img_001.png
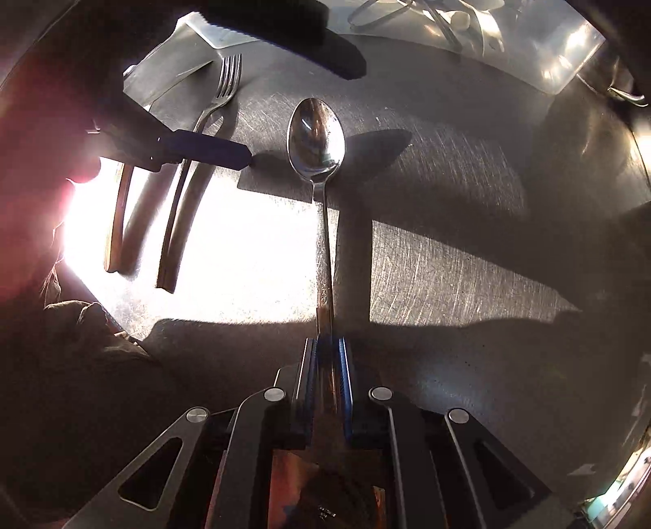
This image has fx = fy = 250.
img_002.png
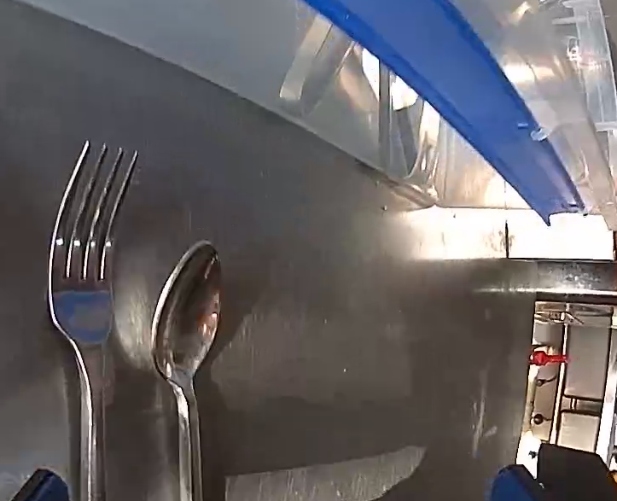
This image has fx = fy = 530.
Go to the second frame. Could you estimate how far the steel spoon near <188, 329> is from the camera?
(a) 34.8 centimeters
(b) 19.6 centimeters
b

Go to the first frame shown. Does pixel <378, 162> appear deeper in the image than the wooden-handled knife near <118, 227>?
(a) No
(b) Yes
a

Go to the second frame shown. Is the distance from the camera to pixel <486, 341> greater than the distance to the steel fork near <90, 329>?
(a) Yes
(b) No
a

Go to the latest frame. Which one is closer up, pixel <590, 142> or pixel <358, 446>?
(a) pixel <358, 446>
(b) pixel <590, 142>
b

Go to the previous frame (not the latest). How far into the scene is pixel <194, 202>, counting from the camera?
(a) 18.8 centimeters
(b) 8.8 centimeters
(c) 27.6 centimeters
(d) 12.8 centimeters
a

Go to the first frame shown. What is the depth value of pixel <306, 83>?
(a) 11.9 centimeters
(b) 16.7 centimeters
b

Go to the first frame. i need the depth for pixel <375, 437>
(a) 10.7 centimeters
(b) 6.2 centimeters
b

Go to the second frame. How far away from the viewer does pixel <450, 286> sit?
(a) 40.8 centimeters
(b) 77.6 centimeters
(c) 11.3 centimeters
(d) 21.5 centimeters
a

